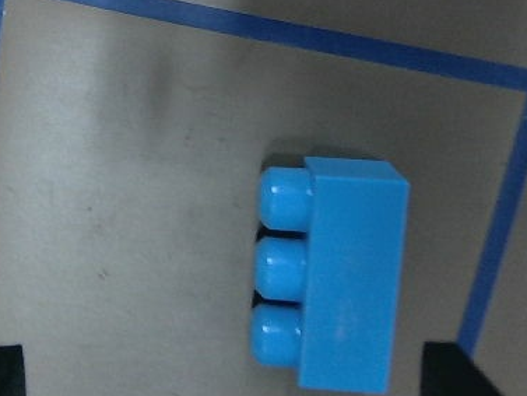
For alignment with the blue block, would you move the gripper left or right?
right
Tell me the along-axis distance from the gripper's tips to the blue block. In centimetres, please.
9.0
